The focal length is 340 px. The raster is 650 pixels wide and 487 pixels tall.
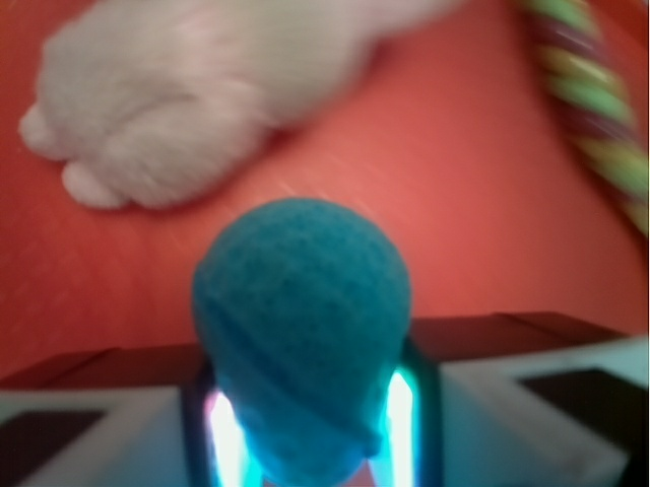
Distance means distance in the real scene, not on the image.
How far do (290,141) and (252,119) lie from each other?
3.1 centimetres

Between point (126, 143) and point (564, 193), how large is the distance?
128 mm

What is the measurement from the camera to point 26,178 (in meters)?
0.086

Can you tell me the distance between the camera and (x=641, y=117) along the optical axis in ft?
0.364

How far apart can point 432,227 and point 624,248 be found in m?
0.077

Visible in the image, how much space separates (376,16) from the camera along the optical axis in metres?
0.065

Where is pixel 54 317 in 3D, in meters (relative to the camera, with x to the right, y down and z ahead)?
(-0.070, 0.019, 0.088)

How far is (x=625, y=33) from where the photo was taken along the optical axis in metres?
0.110

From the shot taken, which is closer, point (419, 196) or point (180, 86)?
point (180, 86)

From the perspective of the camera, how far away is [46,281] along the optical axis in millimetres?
88

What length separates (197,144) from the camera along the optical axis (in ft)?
0.207

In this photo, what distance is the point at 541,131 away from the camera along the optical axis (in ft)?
0.345

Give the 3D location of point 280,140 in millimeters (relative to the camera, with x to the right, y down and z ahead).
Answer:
(-8, -31, 95)

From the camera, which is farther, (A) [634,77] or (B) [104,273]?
(A) [634,77]

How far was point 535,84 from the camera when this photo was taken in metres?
0.105

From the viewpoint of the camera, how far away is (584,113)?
0.096 meters

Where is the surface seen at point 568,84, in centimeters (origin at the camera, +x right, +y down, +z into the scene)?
(8.0, -5.1, 9.6)

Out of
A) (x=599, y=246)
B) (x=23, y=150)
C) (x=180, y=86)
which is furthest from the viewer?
(x=599, y=246)

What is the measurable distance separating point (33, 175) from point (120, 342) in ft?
0.171

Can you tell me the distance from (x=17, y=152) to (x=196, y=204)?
0.172 feet

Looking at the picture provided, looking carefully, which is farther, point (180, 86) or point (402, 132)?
point (402, 132)

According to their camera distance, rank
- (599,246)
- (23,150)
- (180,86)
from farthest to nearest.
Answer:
(599,246)
(23,150)
(180,86)
